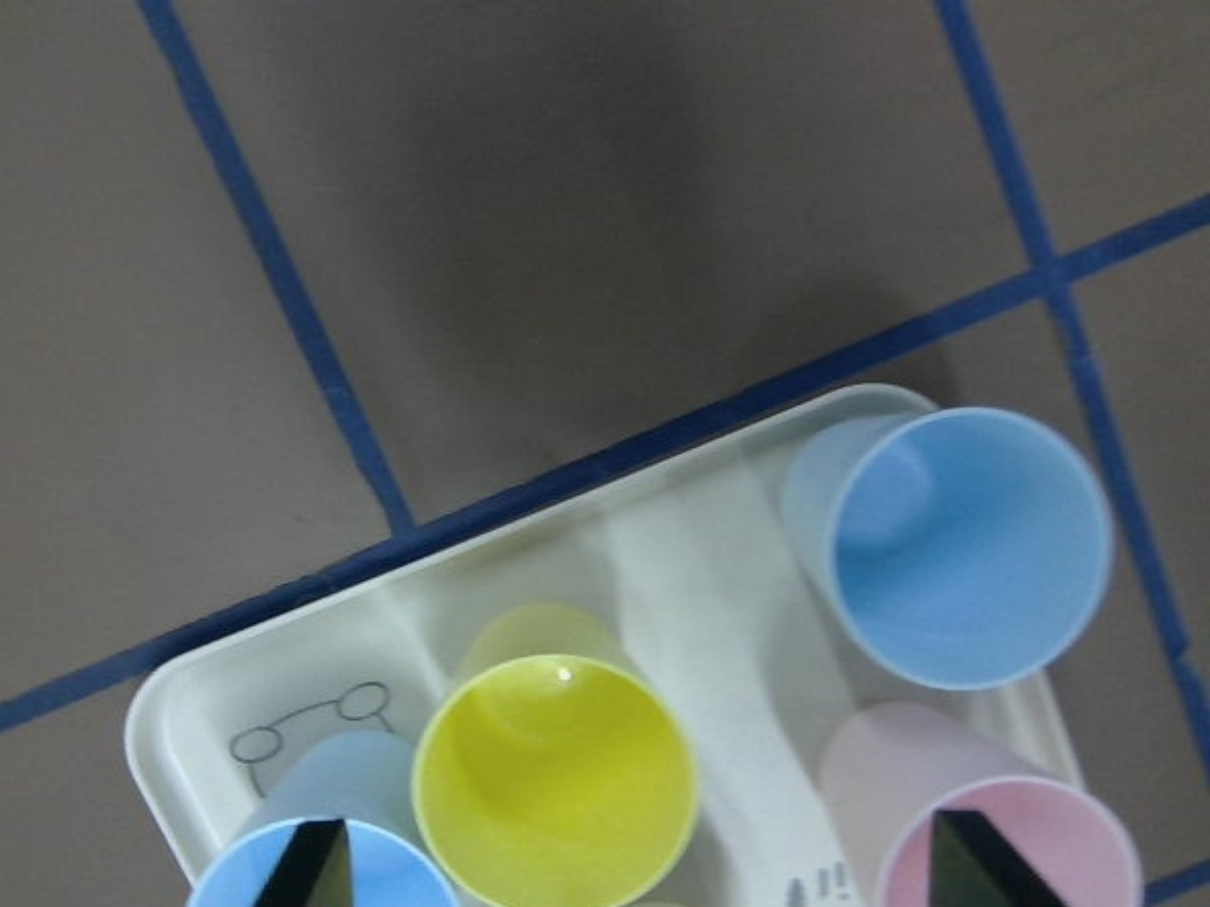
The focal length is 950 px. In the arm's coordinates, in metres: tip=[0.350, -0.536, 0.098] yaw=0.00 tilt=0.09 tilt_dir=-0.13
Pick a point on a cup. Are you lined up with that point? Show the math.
Cup: pixel (953, 533)
Going straight down, the gripper lands at: (570, 642)
Error right in the image ≈ 0.116 m
Error up in the image ≈ 0.027 m
Image right, in the arm's axes = (cos(yaw), sin(yaw)) = (cos(0.00), sin(0.00)) = (1.000, 0.000)
Image up, in the arm's axes = (-sin(yaw), cos(yaw)) = (0.000, 1.000)
Move = error right × image right + error up × image up = 0.116 × (1.000, 0.000) + 0.027 × (0.000, 1.000) = (0.116, 0.027) m
Goal = tip + move = (0.350, -0.536) + (0.116, 0.027) = (0.466, -0.509) m
Length of the move = √(0.116² + 0.027²) = 0.119 m
Lined up (within 0.02 m)? 0.119 ≥ 0.02, so no
